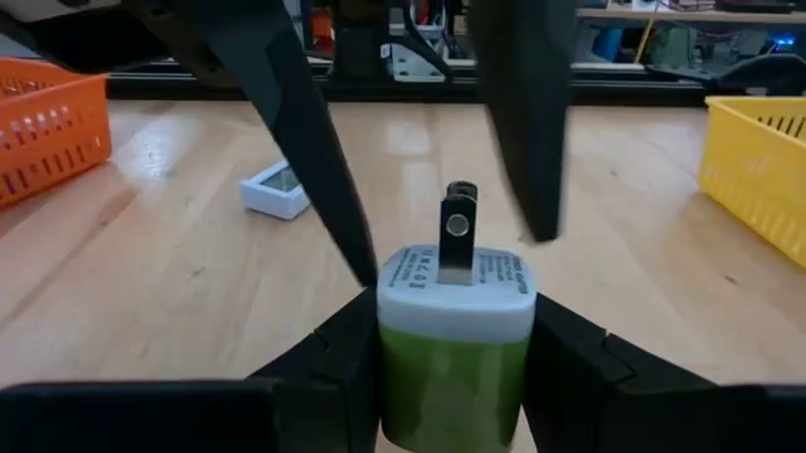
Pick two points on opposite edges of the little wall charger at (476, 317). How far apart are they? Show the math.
Physical size ≈ 2.9 cm
Endpoints: (378, 317), (533, 317)
Size in the image = 533 - 378 = 155 px
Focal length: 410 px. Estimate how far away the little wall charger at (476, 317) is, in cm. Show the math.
Distance = focal length · physical size / size in the image = 410 · 2.9 / 155 = 7.7 cm
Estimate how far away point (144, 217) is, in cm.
22.7
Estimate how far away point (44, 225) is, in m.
0.218
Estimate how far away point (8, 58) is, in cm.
27.5
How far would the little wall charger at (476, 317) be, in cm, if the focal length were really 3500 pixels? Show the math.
Distance = focal length · physical size / size in the image = 3500 · 2.9 / 155 = 65.5 cm
